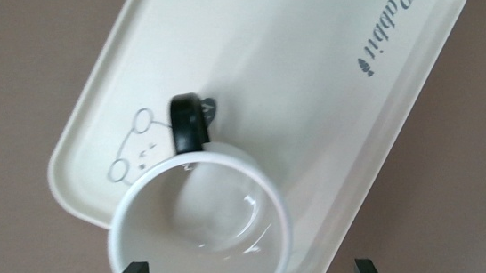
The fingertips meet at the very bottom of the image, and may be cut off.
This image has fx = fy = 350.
**Measure the sideways offset of the cream tray at (281, 37) from the jaws. Use millimeters.**
15 mm right

**does the white cup at (201, 232) fall within 200 mm of gripper tips
(yes/no)**
yes

**In the approach direction, what's the distance between the fingertips and the cream tray at (281, 37)? Use millimeters.**
111 mm

**As seen by the hand camera, should the hand move up or down to line up on the cream tray at (281, 37)?**
up

